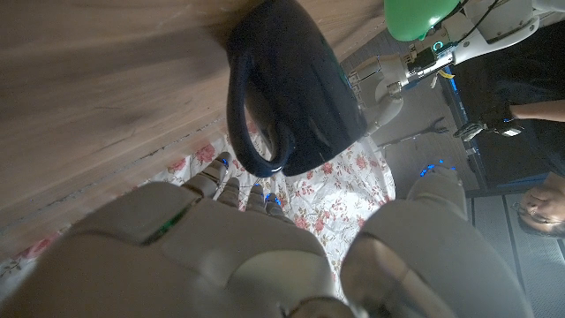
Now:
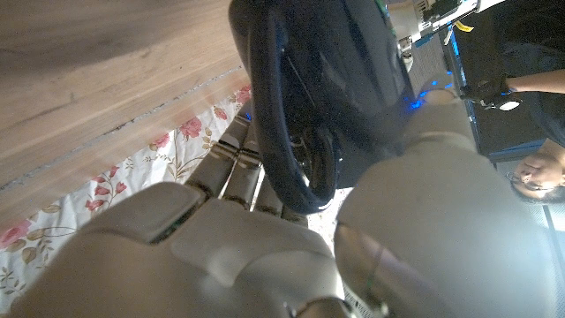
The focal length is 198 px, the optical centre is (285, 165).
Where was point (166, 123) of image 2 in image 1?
[185, 149]
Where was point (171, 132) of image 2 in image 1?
[188, 157]
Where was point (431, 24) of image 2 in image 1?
[416, 73]
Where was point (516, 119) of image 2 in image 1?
[518, 150]
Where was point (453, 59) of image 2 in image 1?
[451, 94]
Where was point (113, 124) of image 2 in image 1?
[148, 150]
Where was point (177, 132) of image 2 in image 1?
[192, 157]
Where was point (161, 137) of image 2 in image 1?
[179, 161]
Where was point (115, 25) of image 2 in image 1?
[176, 87]
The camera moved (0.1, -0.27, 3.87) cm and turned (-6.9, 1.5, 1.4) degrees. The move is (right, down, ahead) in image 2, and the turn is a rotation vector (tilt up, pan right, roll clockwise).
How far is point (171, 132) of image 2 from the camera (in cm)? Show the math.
Same point in image 1: (188, 157)
Lens distortion: small
With the camera's turn undone = (188, 157) rotated by (6.9, -1.5, -1.4) degrees = (180, 135)
Disparity in x = 180 − 171 = 9 px, too small to triangulate
Estimated depth ≈ 54.0 cm
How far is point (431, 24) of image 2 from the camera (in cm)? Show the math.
Same point in image 1: (416, 73)
Lens distortion: small, but non-square pixels can throw off triangulation
Estimated depth ≈ 31.1 cm
